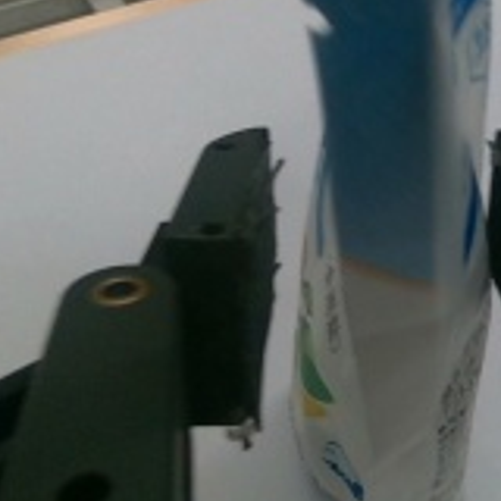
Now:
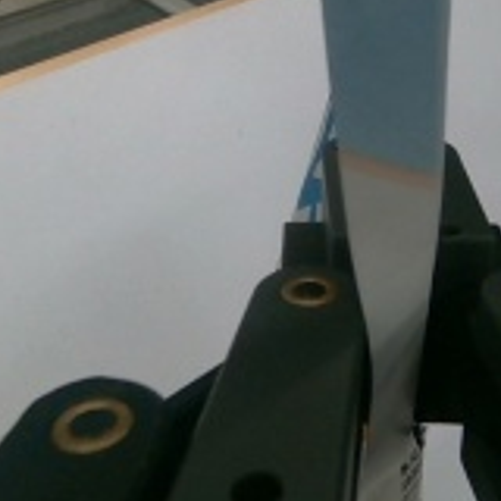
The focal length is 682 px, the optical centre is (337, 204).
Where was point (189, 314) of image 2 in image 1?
out of view
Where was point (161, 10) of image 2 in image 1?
out of view
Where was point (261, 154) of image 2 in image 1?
out of view
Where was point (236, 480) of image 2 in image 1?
on the gripper
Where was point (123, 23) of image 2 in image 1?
out of view
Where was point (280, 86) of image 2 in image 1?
out of view
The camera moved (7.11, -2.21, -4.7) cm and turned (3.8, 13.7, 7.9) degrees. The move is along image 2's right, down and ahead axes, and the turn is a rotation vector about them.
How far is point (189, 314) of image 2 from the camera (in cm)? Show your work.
In image 1: out of view, so can't triangulate
Depth ≈ 31.4 cm
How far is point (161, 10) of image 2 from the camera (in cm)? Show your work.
In image 1: out of view, so can't triangulate
Depth ≈ 189.6 cm
